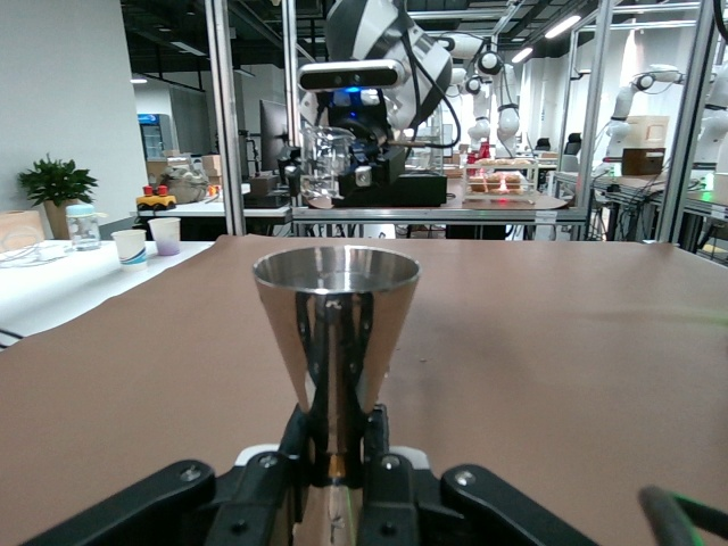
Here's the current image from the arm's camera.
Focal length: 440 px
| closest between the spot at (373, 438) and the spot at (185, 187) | the spot at (373, 438) |
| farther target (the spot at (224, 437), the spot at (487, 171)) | the spot at (487, 171) |
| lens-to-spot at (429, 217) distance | 177 cm |
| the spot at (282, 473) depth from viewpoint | 11 cm |
